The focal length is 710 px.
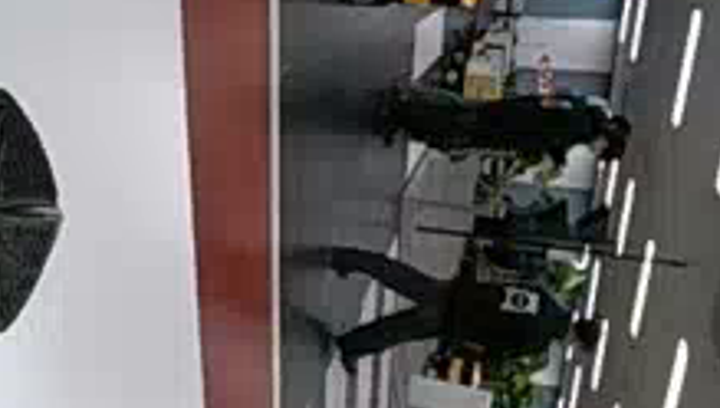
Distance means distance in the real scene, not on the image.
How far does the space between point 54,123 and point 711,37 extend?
7.829 meters

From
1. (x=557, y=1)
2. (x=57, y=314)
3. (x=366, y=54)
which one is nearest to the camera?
(x=57, y=314)

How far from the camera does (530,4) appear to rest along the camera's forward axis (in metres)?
14.100

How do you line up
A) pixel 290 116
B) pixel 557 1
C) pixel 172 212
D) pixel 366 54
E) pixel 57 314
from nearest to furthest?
pixel 57 314, pixel 172 212, pixel 290 116, pixel 366 54, pixel 557 1

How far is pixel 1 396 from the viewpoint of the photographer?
1.309 ft

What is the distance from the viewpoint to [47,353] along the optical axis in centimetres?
43.5

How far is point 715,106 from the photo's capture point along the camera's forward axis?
679.5 centimetres

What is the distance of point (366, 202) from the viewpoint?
537.8cm

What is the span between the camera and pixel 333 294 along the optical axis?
4702mm

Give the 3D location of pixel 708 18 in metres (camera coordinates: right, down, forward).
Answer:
(3.482, -1.871, 7.511)

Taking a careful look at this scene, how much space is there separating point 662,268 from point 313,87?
5695 millimetres

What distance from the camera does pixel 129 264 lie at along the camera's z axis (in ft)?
1.699

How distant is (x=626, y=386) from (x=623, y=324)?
0.985 m

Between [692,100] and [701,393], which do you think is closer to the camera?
[701,393]

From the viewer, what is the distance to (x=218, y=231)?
2748 millimetres

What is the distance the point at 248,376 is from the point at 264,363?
0.637ft

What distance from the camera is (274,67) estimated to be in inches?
123.47

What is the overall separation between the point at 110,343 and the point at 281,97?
284.3cm

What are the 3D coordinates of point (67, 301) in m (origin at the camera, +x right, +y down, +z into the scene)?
(-0.192, 0.063, 0.449)

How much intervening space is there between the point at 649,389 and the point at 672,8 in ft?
15.823

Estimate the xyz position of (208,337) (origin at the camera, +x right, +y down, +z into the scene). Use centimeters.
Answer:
(-60.1, 52.6, 276.2)

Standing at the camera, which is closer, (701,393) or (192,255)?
(192,255)

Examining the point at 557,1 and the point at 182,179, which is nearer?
the point at 182,179
